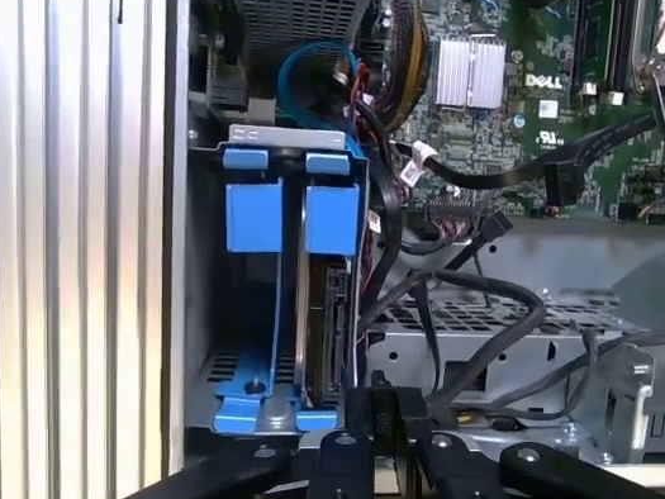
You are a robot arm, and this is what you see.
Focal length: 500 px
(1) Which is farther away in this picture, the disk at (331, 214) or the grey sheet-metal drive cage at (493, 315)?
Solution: The grey sheet-metal drive cage.
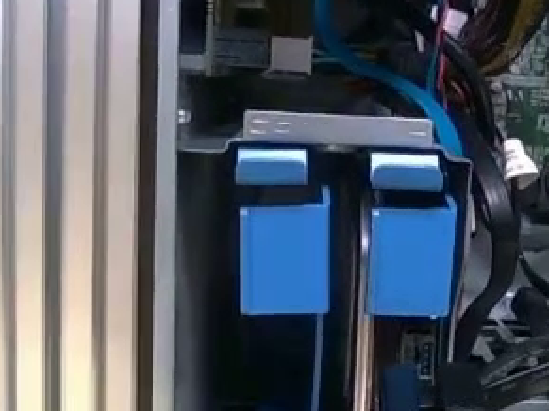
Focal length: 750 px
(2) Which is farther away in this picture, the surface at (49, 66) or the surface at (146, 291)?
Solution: The surface at (49, 66).
